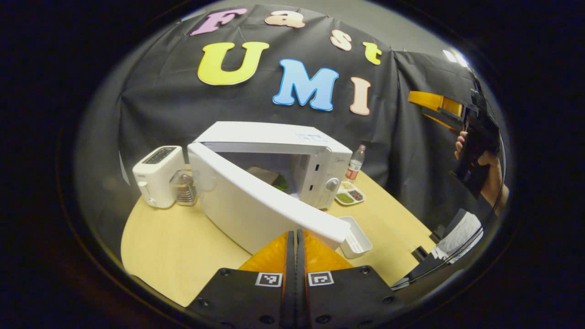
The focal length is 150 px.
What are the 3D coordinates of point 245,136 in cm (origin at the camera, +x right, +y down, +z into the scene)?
(-12.7, -9.5, 37.2)

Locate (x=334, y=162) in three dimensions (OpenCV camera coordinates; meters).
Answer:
(0.123, -0.015, 0.416)

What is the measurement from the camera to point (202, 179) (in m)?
0.269

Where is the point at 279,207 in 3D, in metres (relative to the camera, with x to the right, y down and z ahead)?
(-0.015, 0.051, 0.159)

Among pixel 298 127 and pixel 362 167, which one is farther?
pixel 362 167

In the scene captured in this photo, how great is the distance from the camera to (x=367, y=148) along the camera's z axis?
3.165 ft

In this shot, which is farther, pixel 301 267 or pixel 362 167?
pixel 362 167

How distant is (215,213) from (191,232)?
0.534 feet

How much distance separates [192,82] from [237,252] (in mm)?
815

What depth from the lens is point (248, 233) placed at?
232 millimetres

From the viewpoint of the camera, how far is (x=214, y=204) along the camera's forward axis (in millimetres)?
280

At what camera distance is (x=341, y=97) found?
2.578 feet

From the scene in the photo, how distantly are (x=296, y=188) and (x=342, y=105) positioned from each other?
674 mm

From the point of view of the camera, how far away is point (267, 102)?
2.211ft

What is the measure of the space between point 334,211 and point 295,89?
71.0 centimetres

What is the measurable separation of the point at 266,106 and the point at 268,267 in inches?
29.65

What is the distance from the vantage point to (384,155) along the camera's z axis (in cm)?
99.2

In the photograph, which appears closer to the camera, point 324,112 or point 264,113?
point 264,113

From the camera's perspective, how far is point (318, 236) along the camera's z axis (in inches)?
5.35

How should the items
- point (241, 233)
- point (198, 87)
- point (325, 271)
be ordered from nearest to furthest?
point (325, 271)
point (241, 233)
point (198, 87)

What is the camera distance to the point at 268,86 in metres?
0.634

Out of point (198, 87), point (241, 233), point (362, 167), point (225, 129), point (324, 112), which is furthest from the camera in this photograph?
point (362, 167)

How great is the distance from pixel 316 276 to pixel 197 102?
788mm
